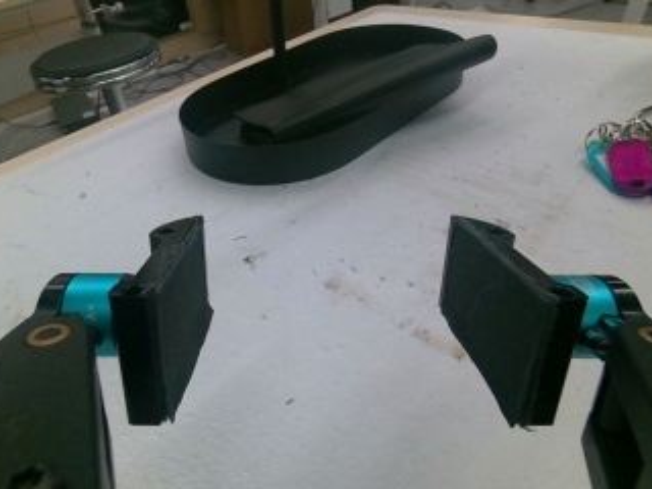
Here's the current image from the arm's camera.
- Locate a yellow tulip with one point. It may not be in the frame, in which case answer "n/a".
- n/a
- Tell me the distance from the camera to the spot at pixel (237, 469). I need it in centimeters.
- From the viewpoint of this photo, the spot at pixel (237, 469) is 15.5 cm away.
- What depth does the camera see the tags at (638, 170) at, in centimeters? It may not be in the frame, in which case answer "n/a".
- The distance between the lens and the tags at (638, 170) is 27.4 cm.
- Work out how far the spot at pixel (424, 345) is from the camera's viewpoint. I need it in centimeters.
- From the lens, the spot at pixel (424, 345) is about 19.6 cm away.
